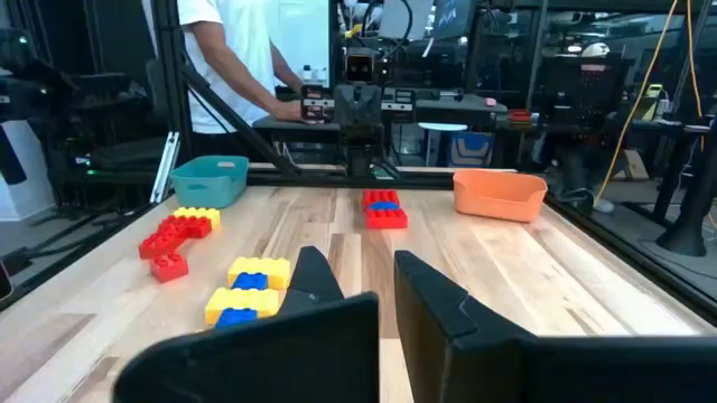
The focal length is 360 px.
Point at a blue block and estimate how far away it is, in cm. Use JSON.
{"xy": [235, 314], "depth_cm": 33.6}
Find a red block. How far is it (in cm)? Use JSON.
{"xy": [168, 266], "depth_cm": 41.3}
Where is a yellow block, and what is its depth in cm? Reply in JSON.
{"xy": [275, 268], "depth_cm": 41.9}
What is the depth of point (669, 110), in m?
2.496
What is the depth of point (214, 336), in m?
0.041
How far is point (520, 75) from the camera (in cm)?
347.8
